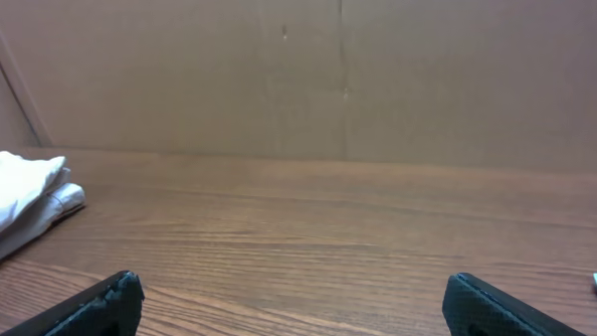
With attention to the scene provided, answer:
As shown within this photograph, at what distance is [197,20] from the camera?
60.2 cm

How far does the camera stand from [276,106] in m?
0.634

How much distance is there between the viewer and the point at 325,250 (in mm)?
400

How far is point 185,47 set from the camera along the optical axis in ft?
2.083

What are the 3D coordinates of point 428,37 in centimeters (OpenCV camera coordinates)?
(20.3, -20.3, 50.9)

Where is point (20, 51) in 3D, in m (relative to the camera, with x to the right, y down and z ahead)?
(-0.665, -0.278, 0.763)

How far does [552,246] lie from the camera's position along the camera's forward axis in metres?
0.375

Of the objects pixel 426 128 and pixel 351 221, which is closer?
pixel 351 221

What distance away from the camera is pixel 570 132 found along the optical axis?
1.669 feet

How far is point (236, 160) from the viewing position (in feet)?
2.246

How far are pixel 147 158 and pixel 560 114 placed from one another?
78.7 centimetres

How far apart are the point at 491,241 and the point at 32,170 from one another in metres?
0.660

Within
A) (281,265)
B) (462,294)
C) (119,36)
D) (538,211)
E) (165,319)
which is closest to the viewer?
(462,294)

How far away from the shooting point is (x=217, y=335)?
300 millimetres

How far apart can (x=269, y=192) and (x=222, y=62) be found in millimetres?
275

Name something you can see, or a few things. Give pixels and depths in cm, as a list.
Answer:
- cardboard wall (295,71): 59.4 cm

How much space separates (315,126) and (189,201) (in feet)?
0.881

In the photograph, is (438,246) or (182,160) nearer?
(438,246)
